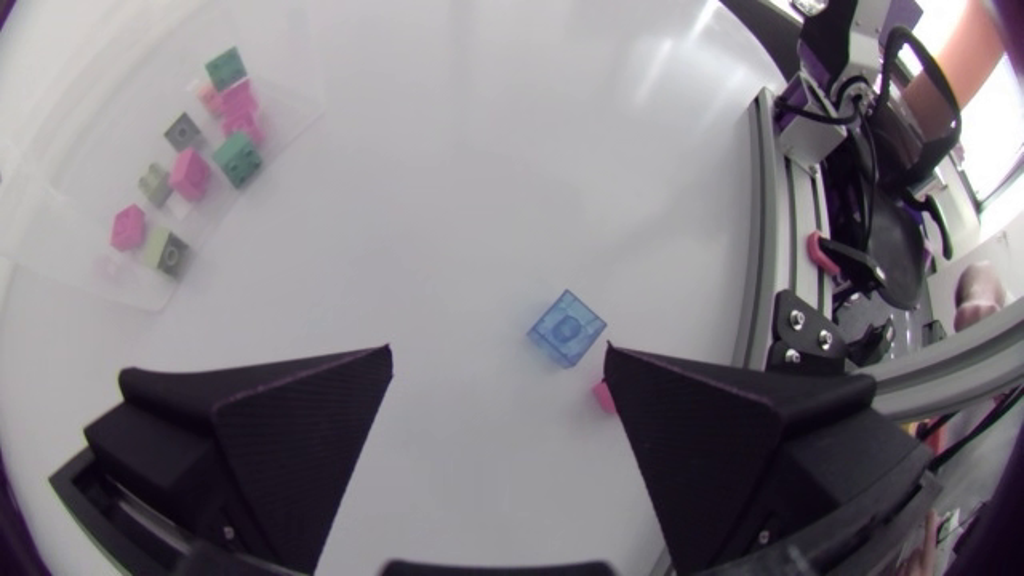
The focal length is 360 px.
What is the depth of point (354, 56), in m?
0.30
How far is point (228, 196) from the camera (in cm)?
22.9
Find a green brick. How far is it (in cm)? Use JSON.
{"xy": [236, 157], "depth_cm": 20.9}
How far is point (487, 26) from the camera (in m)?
0.33
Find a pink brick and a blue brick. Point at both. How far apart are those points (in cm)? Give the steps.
Pink brick: at (189, 173), depth ≈ 21.0 cm
Blue brick: at (567, 330), depth ≈ 19.5 cm
Difference in the image plane ≈ 30.8 cm
Depth difference = 21.0 - 19.5 = 1.5 cm
Straight-line distance = sqrt(difference in the image plane^2 + depth difference^2) = sqrt(30.8^2 + 1.5^2) = 30.8 cm
